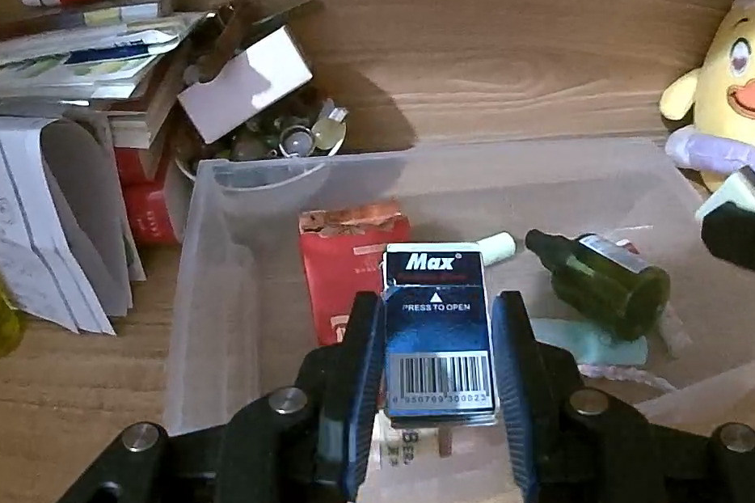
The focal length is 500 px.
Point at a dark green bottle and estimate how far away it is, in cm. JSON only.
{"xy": [600, 278], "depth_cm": 24.3}
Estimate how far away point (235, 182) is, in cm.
23.7
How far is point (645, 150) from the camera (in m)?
0.29
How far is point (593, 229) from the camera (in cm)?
32.6
